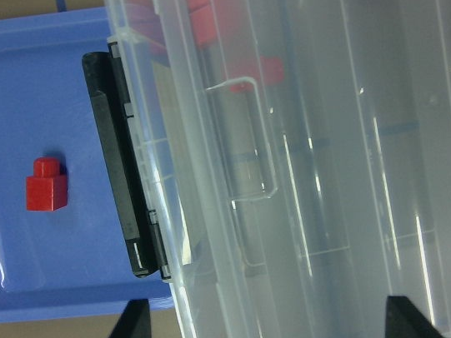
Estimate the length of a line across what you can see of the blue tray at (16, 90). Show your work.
Real size ≈ 33.7 cm
Edge pixels: (43, 15), (70, 316)
Size in the image = √((70 − 43)² + (316 − 15)²) = 302 px
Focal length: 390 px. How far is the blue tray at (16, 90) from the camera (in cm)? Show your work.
Depth = focal length × real size / size in the image = 390 × 33.7 / 302 = 43.5 cm
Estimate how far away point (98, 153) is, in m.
0.442
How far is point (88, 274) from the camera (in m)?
0.459
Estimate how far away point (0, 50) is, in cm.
43.0
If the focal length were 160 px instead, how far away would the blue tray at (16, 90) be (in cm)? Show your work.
Depth = focal length × real size / size in the image = 160 × 33.7 / 302 = 17.9 cm
